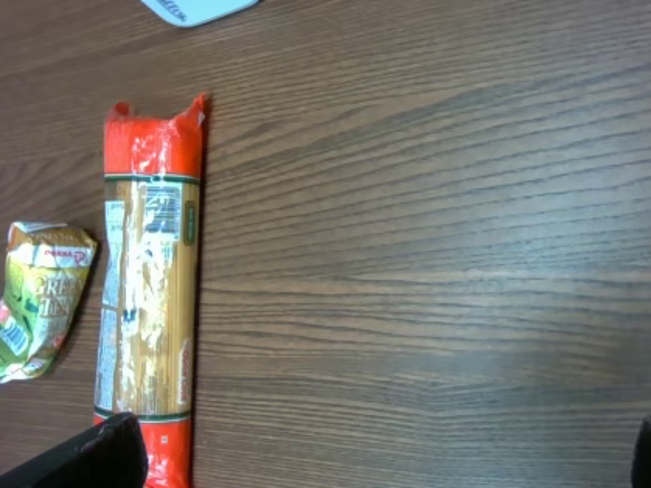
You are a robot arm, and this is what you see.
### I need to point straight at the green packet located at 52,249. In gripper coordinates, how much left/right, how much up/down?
271 mm left, 90 mm down

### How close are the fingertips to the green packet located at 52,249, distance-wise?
about 409 mm

